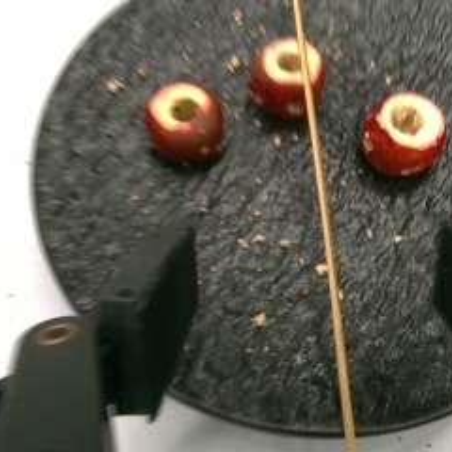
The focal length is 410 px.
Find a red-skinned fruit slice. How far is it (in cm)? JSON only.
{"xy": [403, 121], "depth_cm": 15.5}
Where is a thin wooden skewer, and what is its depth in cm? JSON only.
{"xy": [343, 379], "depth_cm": 12.3}
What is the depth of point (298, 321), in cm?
13.5
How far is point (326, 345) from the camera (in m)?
0.131
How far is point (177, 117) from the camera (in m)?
0.153
